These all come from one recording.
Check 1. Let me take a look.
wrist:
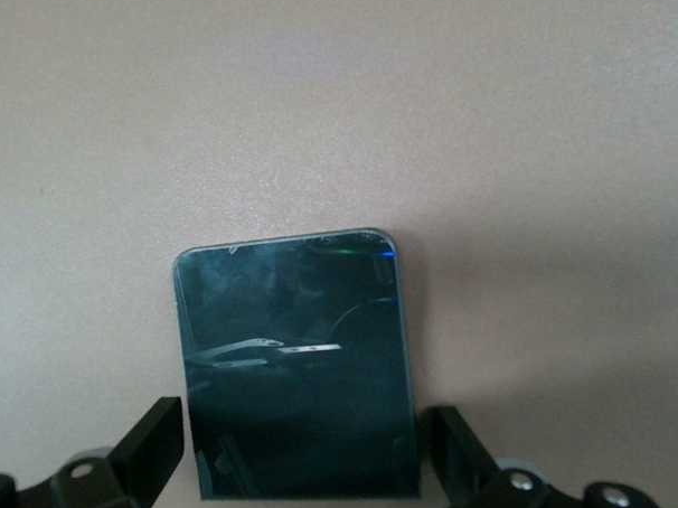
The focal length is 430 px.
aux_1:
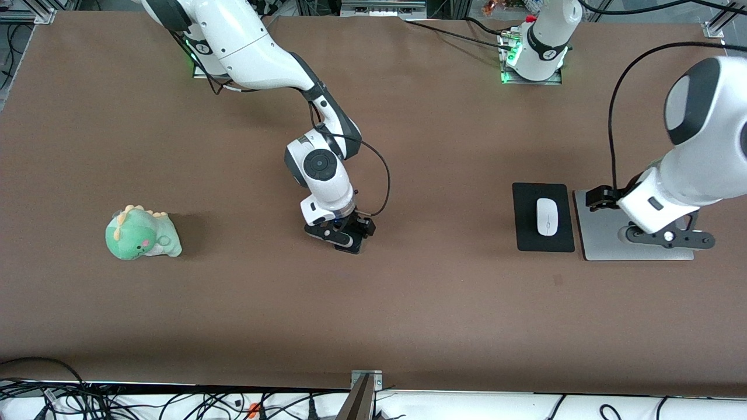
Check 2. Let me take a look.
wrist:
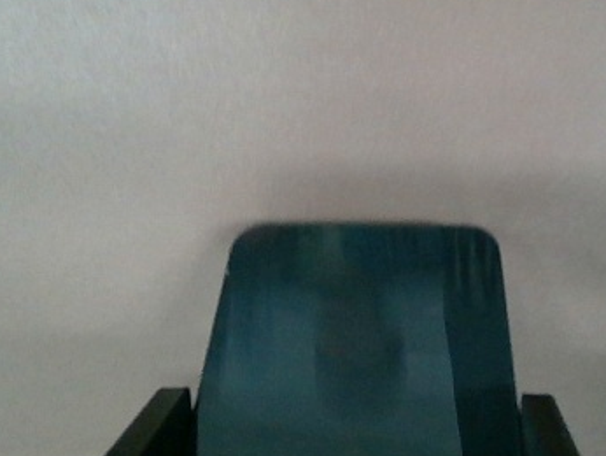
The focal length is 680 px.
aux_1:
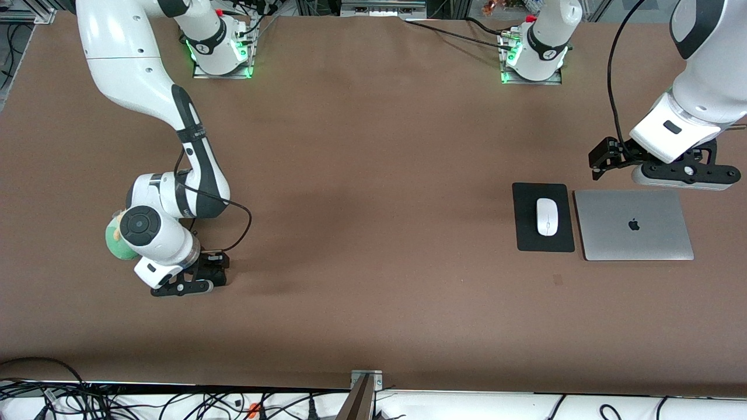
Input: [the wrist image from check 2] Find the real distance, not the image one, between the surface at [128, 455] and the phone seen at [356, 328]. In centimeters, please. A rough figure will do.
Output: Approx. 5 centimeters.
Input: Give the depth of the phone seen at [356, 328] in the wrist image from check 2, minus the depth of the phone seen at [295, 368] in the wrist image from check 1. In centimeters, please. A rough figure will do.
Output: 2 centimeters.
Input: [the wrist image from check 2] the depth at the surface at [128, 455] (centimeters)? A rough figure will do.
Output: Approx. 13 centimeters.
